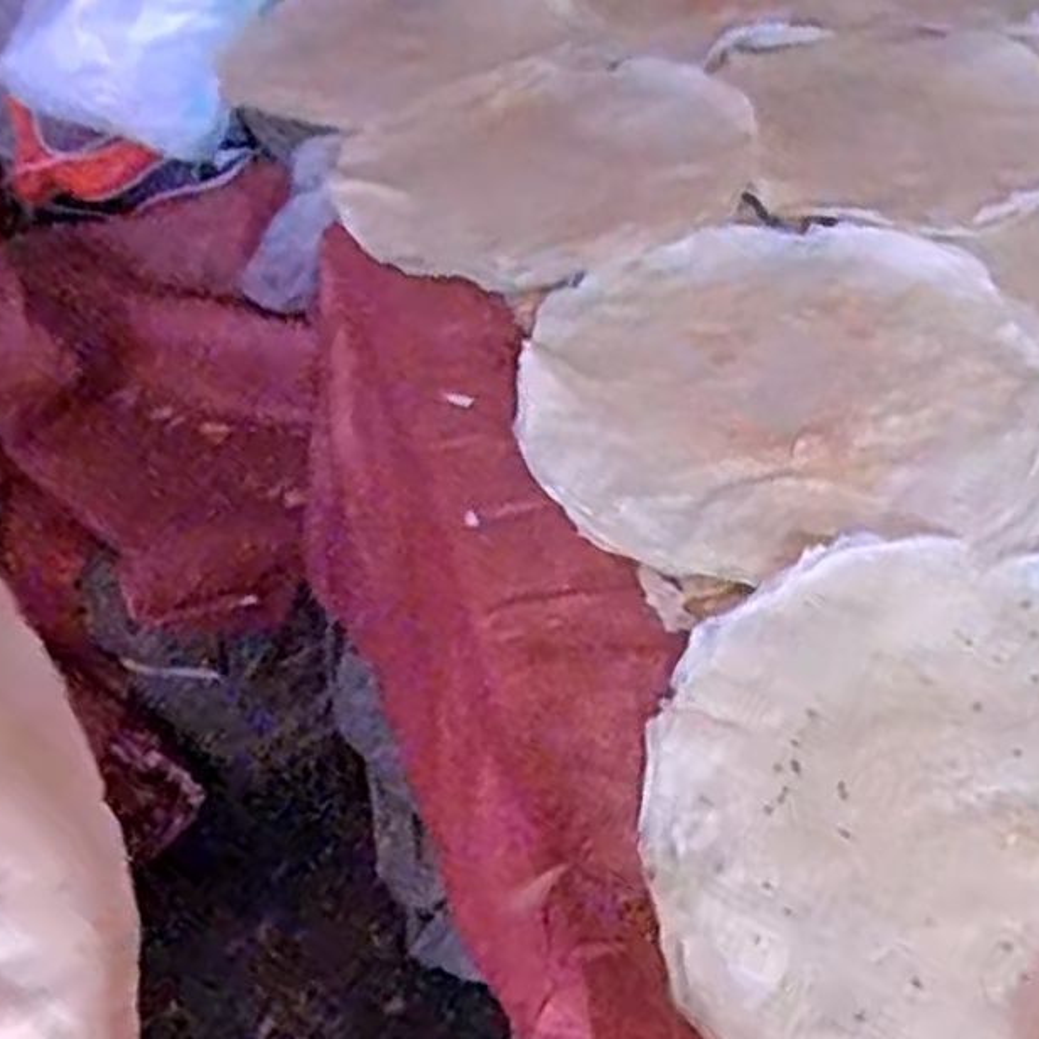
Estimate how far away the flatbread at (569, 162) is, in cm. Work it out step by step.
Opposite edges: (355, 239), (742, 92)
Physical span ~ 34.7 cm
Apparent span = sqrt((742 - 355)**2 + (239 - 92)**2) = 414 px
Focal length ~ 1230 px
Depth = focal length * physical span / apparent span = 1230 * 34.7 / 414 = 103.1 cm
